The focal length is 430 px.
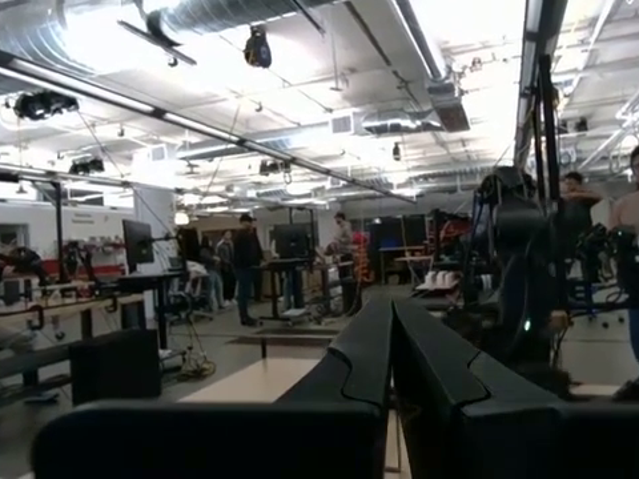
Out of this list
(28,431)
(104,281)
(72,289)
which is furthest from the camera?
(104,281)

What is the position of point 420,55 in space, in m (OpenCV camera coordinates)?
(0.837, -1.529, 3.518)

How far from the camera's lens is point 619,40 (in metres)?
3.546

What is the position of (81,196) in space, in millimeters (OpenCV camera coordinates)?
(-2580, -471, 4939)

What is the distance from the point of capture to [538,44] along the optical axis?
2.768 m

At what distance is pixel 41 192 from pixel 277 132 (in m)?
2.560

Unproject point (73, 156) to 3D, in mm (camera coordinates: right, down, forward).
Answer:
(-2828, -963, 5245)

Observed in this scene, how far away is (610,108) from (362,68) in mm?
2815

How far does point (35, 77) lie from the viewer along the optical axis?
138.92 inches

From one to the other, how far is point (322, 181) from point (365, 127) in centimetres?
83.4

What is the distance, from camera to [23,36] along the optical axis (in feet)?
9.621

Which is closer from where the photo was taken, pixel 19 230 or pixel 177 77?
pixel 177 77

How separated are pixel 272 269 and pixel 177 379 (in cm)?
178.2

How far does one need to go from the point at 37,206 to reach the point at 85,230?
48.5 cm

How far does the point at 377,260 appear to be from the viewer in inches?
192.43

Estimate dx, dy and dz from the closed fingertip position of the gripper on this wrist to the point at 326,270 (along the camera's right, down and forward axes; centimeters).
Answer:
(7.6, 34.3, 490.7)

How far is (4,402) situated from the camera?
310.6 cm

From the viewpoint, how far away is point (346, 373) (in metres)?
0.066

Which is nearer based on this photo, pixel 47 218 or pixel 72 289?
pixel 72 289

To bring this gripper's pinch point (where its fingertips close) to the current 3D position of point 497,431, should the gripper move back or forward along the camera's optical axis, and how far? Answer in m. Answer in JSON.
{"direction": "back", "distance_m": 0.062}

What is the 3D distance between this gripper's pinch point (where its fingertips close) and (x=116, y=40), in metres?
3.435

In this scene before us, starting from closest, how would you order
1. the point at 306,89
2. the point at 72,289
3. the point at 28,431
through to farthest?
the point at 28,431, the point at 72,289, the point at 306,89

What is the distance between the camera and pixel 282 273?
5.092 m

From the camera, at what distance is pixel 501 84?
13.442 ft

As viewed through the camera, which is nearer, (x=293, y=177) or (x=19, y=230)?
(x=19, y=230)

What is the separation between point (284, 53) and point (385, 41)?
2.863 feet

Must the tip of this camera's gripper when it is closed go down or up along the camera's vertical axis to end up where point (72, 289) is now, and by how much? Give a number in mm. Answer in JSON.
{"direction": "down", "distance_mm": 385}
